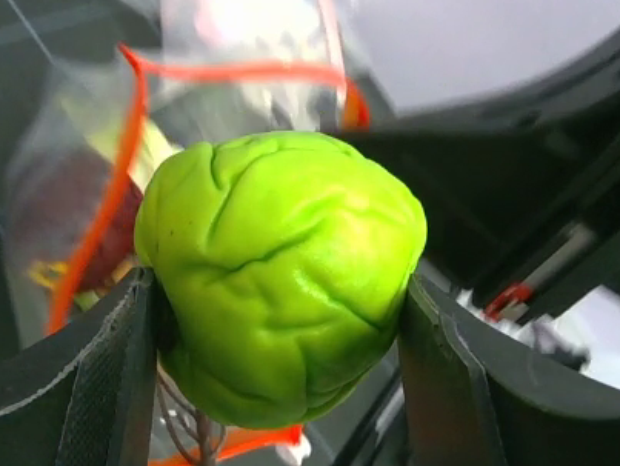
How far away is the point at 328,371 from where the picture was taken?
0.125 m

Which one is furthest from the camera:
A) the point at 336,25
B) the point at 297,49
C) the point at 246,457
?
the point at 336,25

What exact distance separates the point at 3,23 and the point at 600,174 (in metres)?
0.404

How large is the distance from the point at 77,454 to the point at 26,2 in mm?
442

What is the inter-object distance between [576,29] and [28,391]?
25.64 inches

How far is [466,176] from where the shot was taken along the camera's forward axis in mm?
205

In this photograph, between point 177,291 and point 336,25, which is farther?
point 336,25

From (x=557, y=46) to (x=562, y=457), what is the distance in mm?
647

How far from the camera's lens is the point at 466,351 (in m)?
0.095

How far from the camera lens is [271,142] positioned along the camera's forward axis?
0.128 metres

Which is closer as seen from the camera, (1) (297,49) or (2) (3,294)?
(2) (3,294)

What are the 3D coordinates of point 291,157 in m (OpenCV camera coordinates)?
(-0.004, -0.016, 0.124)

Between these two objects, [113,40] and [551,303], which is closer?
[551,303]

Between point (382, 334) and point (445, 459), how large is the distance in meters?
0.034

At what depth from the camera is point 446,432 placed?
0.322 feet

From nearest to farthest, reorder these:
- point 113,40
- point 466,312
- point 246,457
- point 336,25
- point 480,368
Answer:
point 480,368 < point 466,312 < point 246,457 < point 113,40 < point 336,25

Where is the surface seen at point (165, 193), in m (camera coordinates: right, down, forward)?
(-0.031, -0.009, 0.128)

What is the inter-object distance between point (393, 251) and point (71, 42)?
15.86 inches

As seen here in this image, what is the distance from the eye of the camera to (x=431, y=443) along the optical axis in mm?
109

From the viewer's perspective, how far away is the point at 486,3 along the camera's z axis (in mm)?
640

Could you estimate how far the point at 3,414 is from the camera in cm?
6.4

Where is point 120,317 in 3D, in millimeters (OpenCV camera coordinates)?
(-35, 16, 111)

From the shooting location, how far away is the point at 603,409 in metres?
0.066
